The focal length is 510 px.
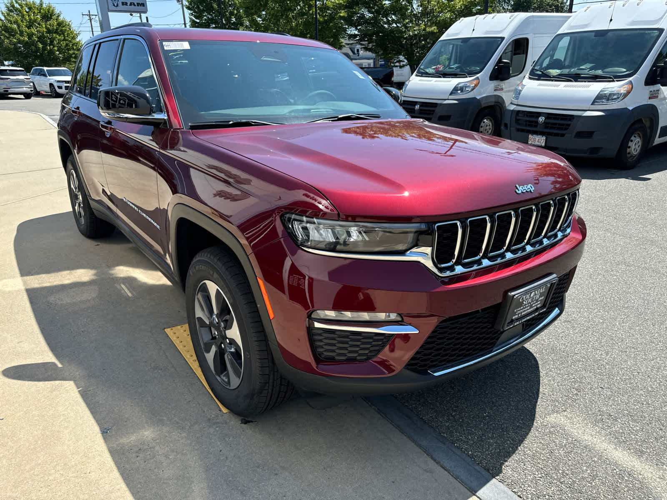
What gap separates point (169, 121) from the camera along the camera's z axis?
8.87 ft

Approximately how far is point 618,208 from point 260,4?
30.3 m

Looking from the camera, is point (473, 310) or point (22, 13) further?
point (22, 13)

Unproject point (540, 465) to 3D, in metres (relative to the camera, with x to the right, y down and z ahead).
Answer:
(0.90, 0.94, 2.24)

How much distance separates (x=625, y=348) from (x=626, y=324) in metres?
0.34

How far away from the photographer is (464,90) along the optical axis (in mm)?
9367

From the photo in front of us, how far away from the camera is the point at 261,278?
2.00 metres

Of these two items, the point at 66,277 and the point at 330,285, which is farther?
the point at 66,277

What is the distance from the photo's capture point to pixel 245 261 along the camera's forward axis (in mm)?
2070

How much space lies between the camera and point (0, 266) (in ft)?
14.5

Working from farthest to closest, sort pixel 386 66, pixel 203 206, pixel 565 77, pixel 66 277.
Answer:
pixel 386 66 > pixel 565 77 > pixel 66 277 > pixel 203 206

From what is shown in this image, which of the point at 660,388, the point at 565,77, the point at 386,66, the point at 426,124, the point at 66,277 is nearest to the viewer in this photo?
the point at 660,388

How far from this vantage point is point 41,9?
48281mm

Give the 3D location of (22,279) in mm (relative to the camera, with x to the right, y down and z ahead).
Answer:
(-2500, 239, 4137)

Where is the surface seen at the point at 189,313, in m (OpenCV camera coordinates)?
(-0.77, 0.33, 2.73)

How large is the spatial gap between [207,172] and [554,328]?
244 centimetres

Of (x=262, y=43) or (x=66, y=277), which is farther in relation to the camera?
(x=66, y=277)

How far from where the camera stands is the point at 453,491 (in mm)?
2098

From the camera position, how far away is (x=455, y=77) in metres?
9.80

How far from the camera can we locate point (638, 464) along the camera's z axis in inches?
88.4

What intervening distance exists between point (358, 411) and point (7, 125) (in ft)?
55.3

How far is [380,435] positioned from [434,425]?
0.89ft

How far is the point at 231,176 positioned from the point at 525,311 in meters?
1.39
